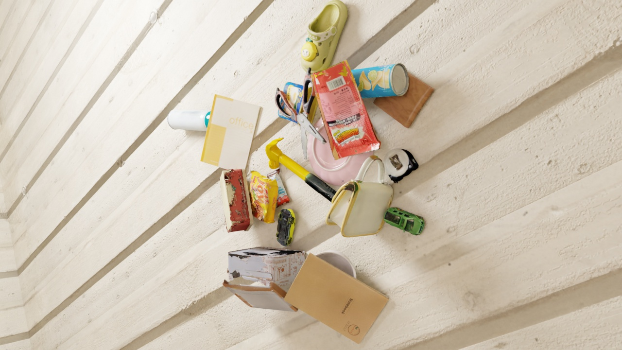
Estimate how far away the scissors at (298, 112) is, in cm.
109.2
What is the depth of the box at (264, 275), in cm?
115.1
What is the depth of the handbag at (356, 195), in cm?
96.4
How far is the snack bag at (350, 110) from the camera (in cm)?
99.2
